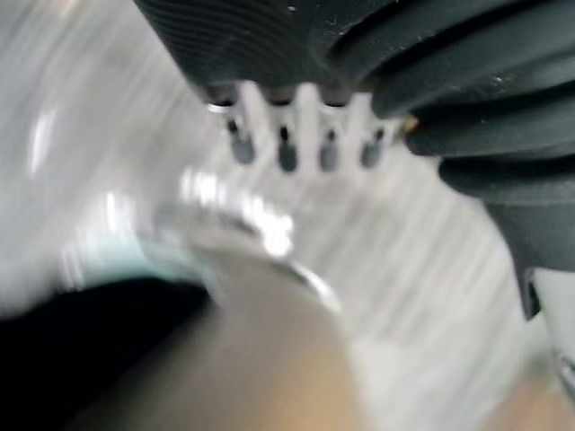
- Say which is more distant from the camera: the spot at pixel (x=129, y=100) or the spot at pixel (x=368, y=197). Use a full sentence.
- In terms of distance to the camera, between the spot at pixel (x=129, y=100) and the spot at pixel (x=368, y=197) the larger belongs to the spot at pixel (x=368, y=197).
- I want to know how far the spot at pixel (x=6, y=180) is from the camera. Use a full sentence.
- The spot at pixel (x=6, y=180) appears at a camera distance of 45.0 centimeters.
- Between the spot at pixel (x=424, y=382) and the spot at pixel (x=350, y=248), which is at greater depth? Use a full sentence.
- Of the pair the spot at pixel (x=424, y=382) and the spot at pixel (x=350, y=248), the one farther out is the spot at pixel (x=424, y=382).
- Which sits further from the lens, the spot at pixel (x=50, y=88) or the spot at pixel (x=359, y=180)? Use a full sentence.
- Given the spot at pixel (x=359, y=180) and the spot at pixel (x=50, y=88), the farther one from the lens is the spot at pixel (x=359, y=180).
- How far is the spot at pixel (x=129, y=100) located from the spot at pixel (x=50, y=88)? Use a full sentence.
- Taking depth into account, the spot at pixel (x=129, y=100) and the spot at pixel (x=50, y=88) are 12.0 centimeters apart.
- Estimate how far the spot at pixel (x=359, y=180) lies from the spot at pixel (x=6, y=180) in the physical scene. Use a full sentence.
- A straight line from the spot at pixel (x=6, y=180) to the spot at pixel (x=359, y=180) would be 65.9 centimeters long.
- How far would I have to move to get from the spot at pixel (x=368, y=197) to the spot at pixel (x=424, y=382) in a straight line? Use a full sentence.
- Taking depth into account, the spot at pixel (x=368, y=197) and the spot at pixel (x=424, y=382) are 63.3 centimeters apart.
